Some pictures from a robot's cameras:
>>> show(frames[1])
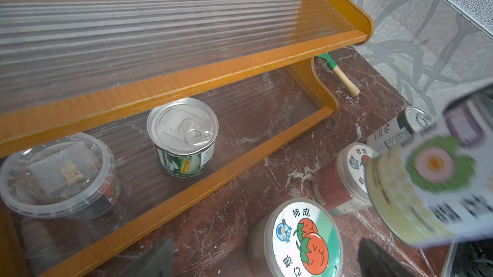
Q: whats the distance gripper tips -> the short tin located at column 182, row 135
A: 15.9 cm
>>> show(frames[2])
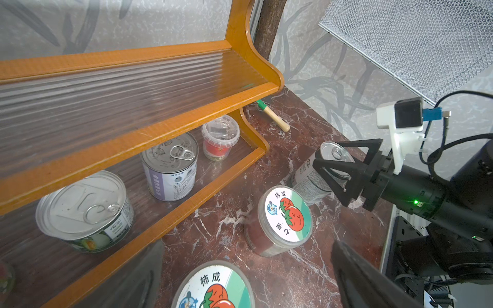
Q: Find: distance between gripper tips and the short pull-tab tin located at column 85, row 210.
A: 19.7 cm
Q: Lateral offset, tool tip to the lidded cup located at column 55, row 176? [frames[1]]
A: left 17.2 cm
